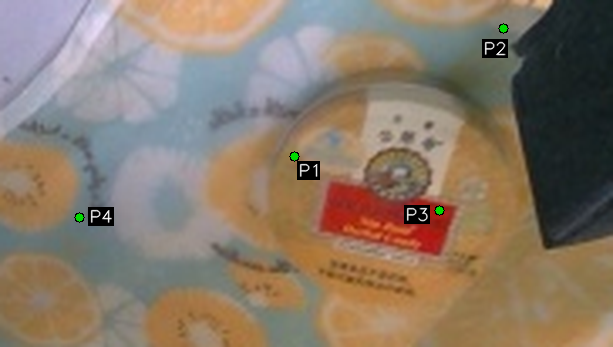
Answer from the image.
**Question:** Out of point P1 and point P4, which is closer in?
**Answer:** point P1

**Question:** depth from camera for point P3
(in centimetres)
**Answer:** 21.3cm

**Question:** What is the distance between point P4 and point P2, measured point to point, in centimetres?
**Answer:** 15.4cm

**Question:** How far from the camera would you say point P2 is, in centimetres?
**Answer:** 20.5cm

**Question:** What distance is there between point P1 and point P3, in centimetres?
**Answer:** 4.3cm

